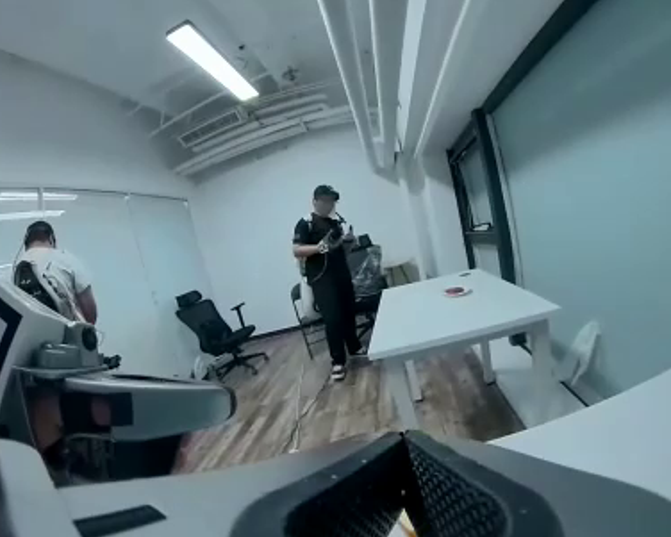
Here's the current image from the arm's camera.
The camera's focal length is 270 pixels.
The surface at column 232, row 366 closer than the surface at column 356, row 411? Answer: no
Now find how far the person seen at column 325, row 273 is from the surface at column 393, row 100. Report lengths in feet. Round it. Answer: 5 ft
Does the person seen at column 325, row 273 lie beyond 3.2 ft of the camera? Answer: yes
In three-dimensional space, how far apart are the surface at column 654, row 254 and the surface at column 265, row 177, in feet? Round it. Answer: 14 ft
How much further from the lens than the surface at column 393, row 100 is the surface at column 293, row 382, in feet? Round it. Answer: 2 ft
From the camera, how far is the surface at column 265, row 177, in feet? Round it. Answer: 13 ft
